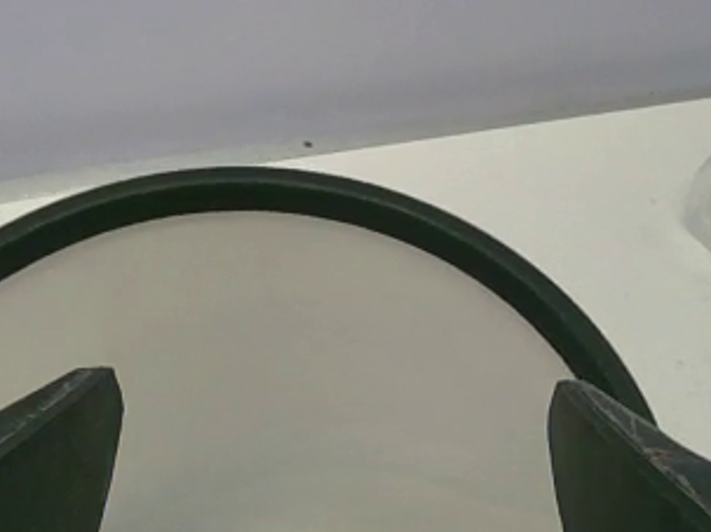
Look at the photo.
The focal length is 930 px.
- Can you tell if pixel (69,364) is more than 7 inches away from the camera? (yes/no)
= yes
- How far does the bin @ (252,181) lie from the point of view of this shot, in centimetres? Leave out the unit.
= 25.3
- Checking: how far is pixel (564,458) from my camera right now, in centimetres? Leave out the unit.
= 14.0
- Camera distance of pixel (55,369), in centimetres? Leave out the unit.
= 26.0
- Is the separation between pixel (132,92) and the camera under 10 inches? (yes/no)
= no
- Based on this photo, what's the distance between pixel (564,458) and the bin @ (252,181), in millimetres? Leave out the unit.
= 138
